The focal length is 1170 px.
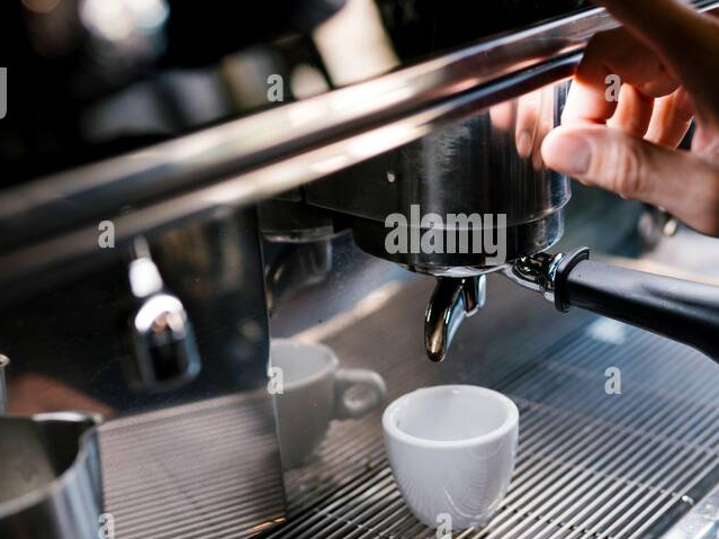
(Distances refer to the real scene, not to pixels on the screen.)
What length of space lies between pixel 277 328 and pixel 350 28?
31cm

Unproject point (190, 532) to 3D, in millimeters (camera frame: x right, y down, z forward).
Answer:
(-99, 155, 692)

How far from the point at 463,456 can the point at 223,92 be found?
0.33 metres

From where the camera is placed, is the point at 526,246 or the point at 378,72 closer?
the point at 378,72

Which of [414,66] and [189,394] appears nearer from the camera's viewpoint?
[414,66]

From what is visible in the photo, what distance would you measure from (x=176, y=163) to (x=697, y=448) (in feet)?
1.65

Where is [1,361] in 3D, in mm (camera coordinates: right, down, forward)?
(-176, 46, 588)

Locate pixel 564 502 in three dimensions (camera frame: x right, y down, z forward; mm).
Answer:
(131, 149, 737)

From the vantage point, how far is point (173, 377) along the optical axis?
0.49m

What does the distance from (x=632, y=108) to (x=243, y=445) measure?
301mm

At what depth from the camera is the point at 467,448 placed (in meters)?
0.68

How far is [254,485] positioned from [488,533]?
15 centimetres

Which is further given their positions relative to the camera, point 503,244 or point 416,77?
point 503,244

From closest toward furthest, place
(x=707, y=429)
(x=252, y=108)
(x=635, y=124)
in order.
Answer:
(x=252, y=108)
(x=635, y=124)
(x=707, y=429)

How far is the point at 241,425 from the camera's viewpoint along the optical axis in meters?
0.70

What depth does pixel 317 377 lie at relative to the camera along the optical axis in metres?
0.75

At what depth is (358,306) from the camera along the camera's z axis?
31.3 inches

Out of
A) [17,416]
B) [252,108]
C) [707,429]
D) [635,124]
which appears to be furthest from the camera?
[707,429]

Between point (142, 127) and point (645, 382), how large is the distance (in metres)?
0.58

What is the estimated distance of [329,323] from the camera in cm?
78

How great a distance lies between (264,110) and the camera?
0.43 metres

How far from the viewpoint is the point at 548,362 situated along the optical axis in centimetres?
92

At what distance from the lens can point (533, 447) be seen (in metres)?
0.81
